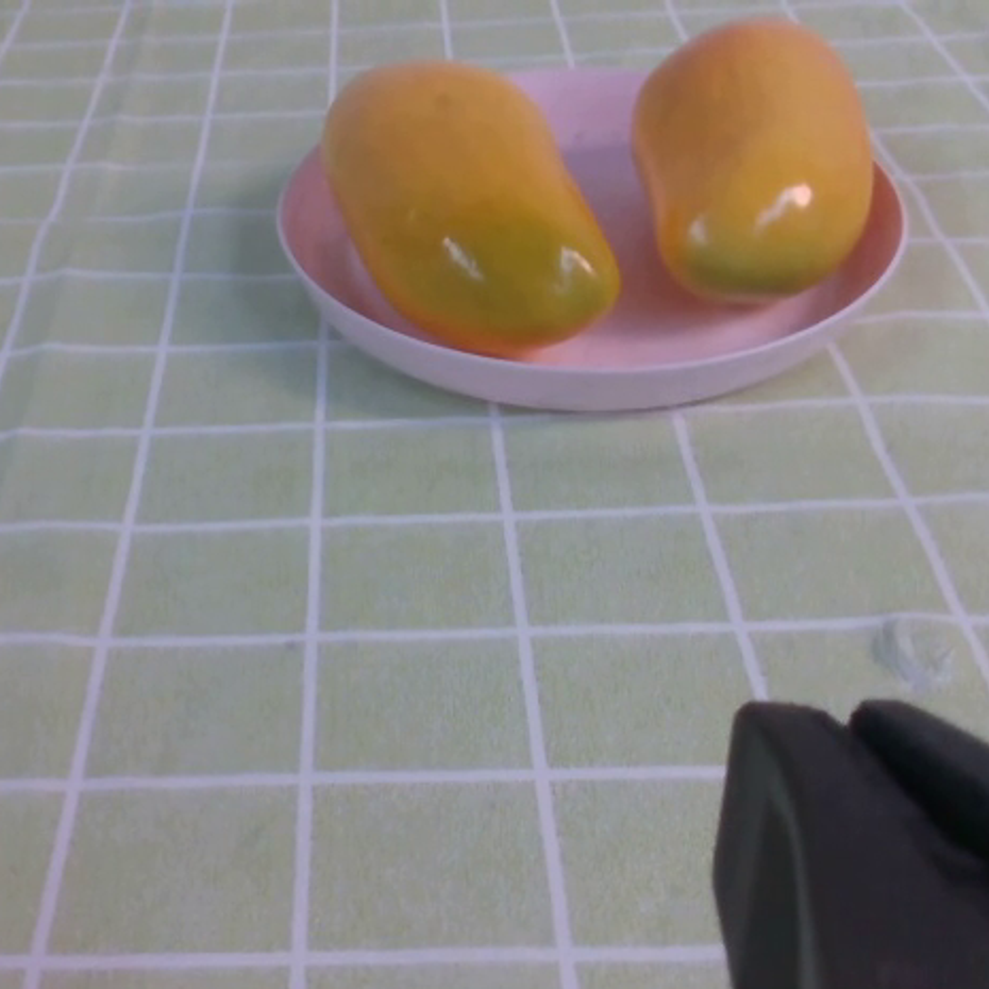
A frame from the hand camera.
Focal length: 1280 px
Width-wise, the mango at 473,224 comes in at 6.2 cm.
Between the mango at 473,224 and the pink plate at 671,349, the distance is 7.3 cm.
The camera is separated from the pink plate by 36.8 cm.
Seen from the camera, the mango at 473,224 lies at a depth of 33.6 cm.
